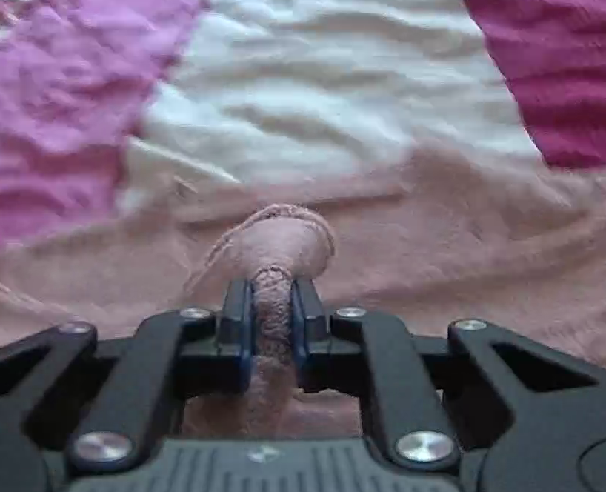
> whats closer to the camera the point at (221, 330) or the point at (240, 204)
The point at (221, 330).
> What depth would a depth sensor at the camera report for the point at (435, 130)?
32.7 cm.
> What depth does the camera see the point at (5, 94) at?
58.6 cm.
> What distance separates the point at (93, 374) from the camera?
8.4 cm.
